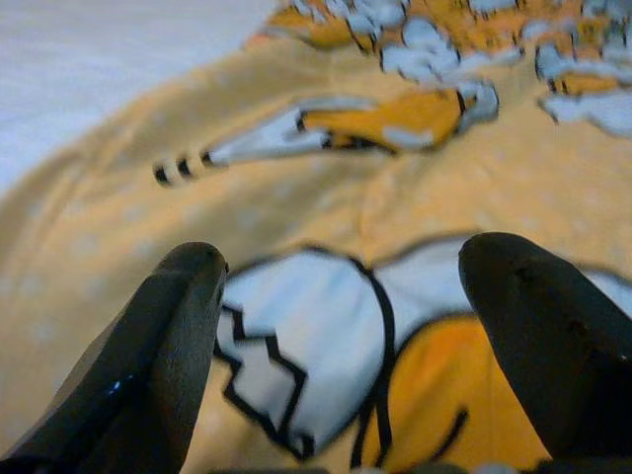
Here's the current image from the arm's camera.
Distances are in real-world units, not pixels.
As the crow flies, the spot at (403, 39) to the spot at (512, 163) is 378 millimetres.
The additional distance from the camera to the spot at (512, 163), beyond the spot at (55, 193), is 64 millimetres.
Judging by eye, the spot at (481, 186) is 273 millimetres from the camera.
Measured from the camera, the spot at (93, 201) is 226 millimetres away.
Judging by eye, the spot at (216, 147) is 266 millimetres from the camera.
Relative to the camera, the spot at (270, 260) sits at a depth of 226 millimetres.
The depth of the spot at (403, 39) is 588 millimetres.
